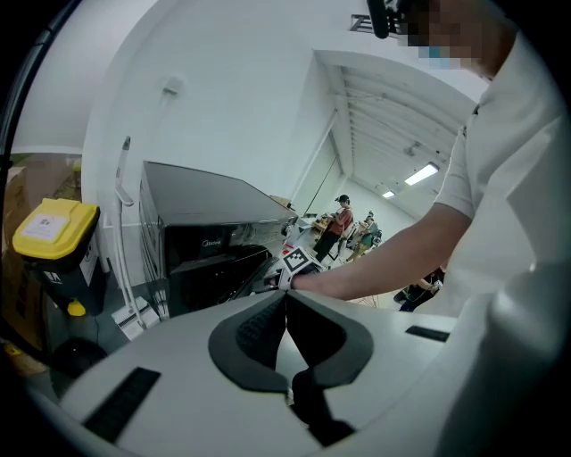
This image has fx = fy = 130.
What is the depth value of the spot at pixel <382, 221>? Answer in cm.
439.6
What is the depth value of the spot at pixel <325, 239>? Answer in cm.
264.6
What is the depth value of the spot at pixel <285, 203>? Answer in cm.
204.8
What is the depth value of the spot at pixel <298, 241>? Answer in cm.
190.2
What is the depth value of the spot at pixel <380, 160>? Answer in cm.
265.6
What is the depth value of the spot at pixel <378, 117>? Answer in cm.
145.7
